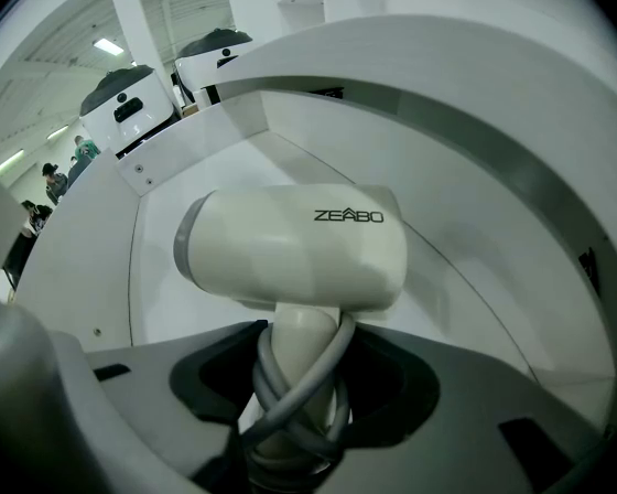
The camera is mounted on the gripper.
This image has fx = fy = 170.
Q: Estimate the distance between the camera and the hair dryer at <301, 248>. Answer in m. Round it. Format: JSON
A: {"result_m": 0.08}
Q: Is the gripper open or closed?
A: Partly open, around the handle.
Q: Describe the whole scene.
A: A gripper's dark-padded jaws are on either side of the handle of a white ZEABO hair dryer, which has a grey cord wound around it. Behind it are plain white panels that form a curved enclosure. In the background, at the upper left, there are white and dark grey machines, a few people and ceiling lights.
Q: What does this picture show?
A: A white hair dryer with its cord wrapped around the handle is between the jaws of a gripper, in front of a white curved enclosure.
